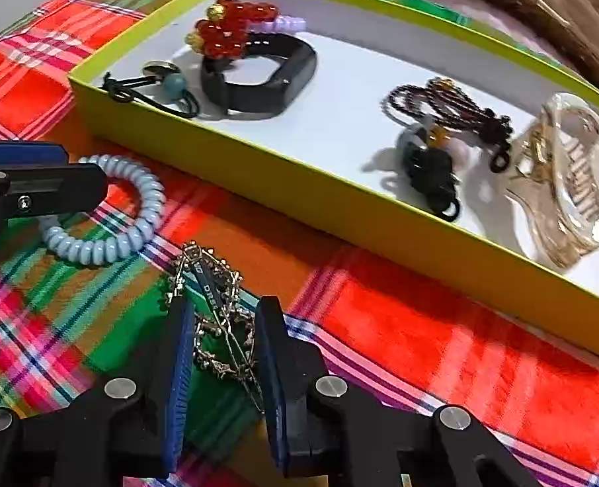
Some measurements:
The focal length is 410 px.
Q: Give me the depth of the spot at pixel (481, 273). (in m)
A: 0.131 metres
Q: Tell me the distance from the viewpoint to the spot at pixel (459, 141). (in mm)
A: 167 millimetres
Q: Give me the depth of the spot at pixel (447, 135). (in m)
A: 0.185 metres
